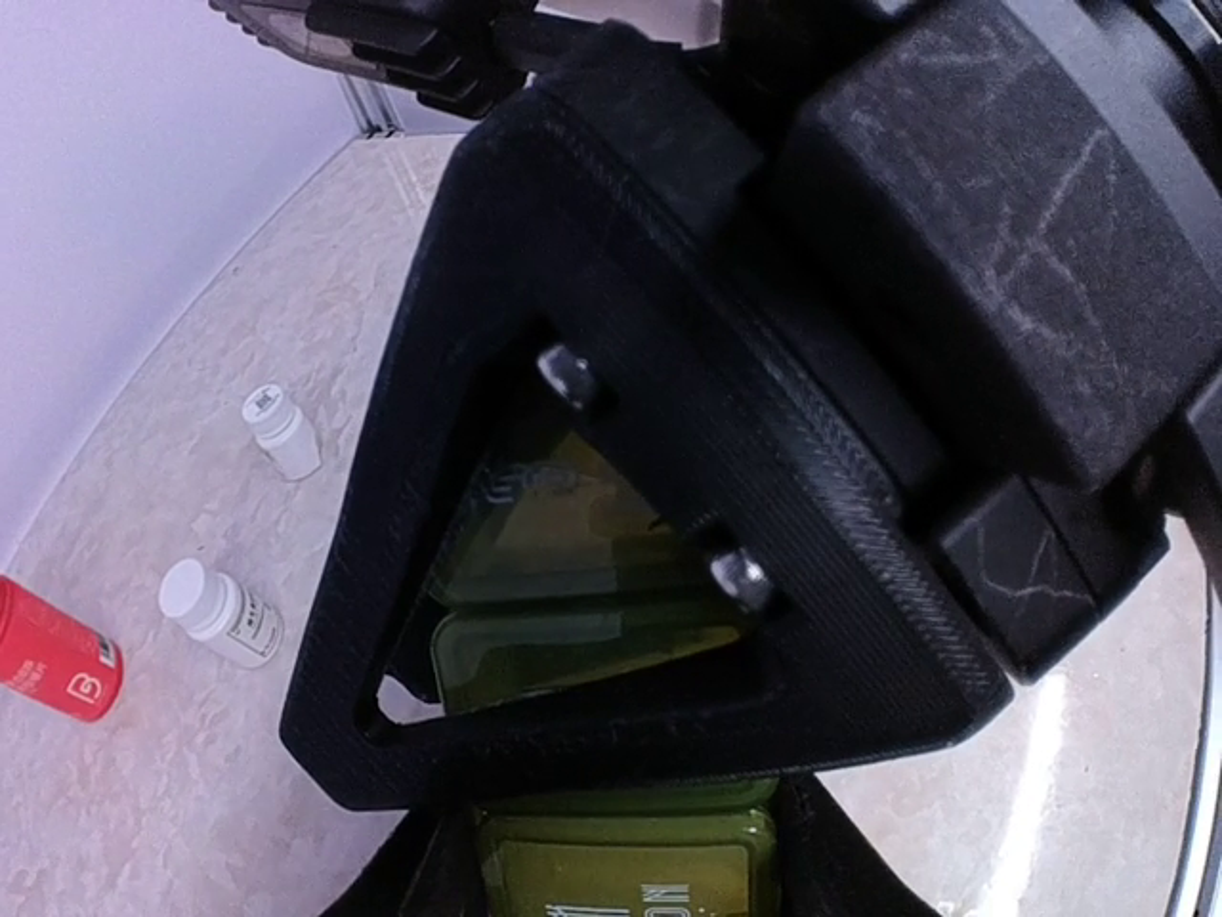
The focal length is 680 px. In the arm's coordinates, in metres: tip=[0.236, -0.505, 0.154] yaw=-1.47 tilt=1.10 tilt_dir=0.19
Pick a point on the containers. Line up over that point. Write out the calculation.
Containers: at (573, 660)
Going straight down, the gripper lands at: (621, 793)
Offset right in the picture ≈ 0.001 m
Offset up in the picture ≈ 0.011 m
Picture right, in the arm's axes = (cos(yaw), sin(yaw)) = (cos(-1.47), sin(-1.47)) = (0.101, -0.995)
Picture up, in the arm's axes = (-sin(yaw), cos(yaw)) = (0.995, 0.101)
Move = offset right * picture right + offset up * picture up = 0.001 * (0.101, -0.995) + 0.011 * (0.995, 0.101) = (0.011, 0.000) m
Goal = tip + move = (0.236, -0.505) + (0.011, 0.000) = (0.247, -0.505) m
Distance to move = sqrt(0.011^2 + 0.000^2) = 0.011 m
Lined up to begin with (within 0.02 m)? 0.011 < 0.02, so yes
